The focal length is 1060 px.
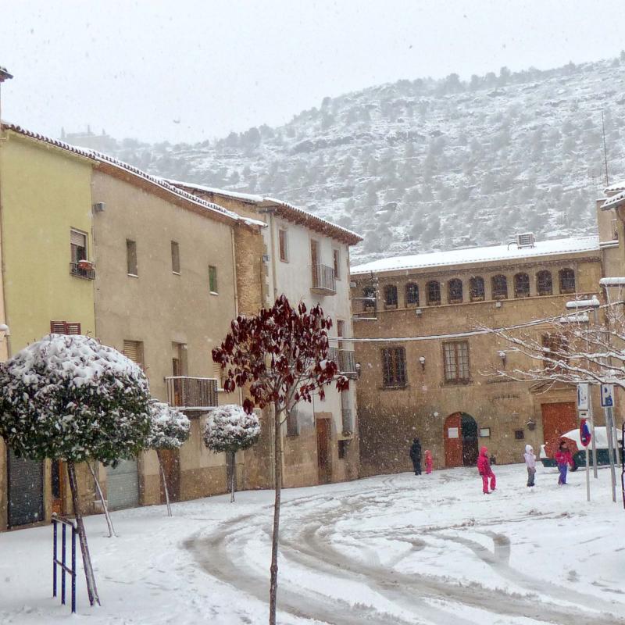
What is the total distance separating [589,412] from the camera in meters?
27.7

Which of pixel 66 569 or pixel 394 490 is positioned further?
pixel 394 490

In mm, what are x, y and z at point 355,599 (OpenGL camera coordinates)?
(525, -3542, -13109)

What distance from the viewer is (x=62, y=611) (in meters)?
12.3

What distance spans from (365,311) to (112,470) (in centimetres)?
2360

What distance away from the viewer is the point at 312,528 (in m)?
22.2

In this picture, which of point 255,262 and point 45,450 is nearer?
point 45,450

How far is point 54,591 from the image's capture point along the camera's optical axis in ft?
43.3

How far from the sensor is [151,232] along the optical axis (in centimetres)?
3222

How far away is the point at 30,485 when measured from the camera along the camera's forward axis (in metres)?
24.7

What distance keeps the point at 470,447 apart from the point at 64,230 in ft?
89.2

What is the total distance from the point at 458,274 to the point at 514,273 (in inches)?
101

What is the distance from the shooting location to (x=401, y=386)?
49906 mm

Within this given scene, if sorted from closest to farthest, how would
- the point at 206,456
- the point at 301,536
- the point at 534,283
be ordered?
the point at 301,536, the point at 206,456, the point at 534,283

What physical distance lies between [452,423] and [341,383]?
38.4 m

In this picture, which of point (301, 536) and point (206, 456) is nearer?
point (301, 536)

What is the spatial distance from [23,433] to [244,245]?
25.7m

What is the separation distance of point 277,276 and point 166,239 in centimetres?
672

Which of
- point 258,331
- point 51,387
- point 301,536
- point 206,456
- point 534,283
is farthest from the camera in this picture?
point 534,283

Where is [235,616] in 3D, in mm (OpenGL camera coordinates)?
(-867, -3430, -11977)

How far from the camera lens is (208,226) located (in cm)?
3656

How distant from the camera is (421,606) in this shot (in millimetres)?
12555

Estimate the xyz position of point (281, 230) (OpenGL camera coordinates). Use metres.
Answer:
(-1.17, 3.08, -40.12)
